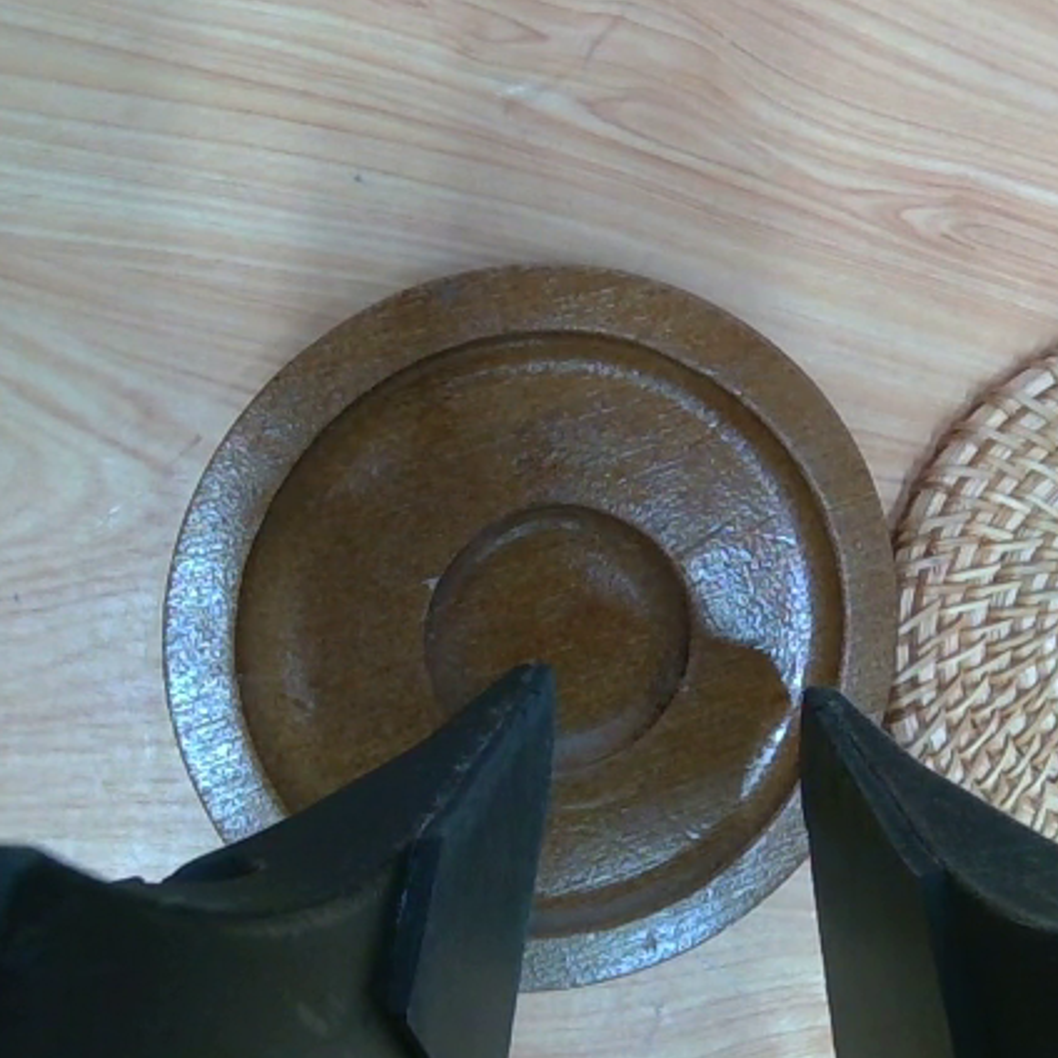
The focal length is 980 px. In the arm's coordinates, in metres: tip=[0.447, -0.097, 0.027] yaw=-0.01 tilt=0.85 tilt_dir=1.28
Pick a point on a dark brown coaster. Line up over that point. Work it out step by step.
Dark brown coaster: at (532, 607)
Where the gripper would land: (663, 693)
Error right in the picture: about -0.020 m
Error up in the picture: about 0.014 m
Picture right, in the arm's axes = (cos(yaw), sin(yaw)) = (cos(-0.01), sin(-0.01)) = (1.000, -0.010)
Picture up, in the arm's axes = (-sin(yaw), cos(yaw)) = (0.010, 1.000)
Move = error right * picture right + error up * picture up = -0.020 * (1.000, -0.010) + 0.014 * (0.010, 1.000) = (-0.020, 0.014) m
Goal = tip + move = (0.447, -0.097) + (-0.020, 0.014) = (0.427, -0.083) m
Length of the move = sqrt((-0.020)^2 + 0.014^2) = 0.024 m
Already lined up (within 0.02 m)? 0.024 >= 0.02, so no
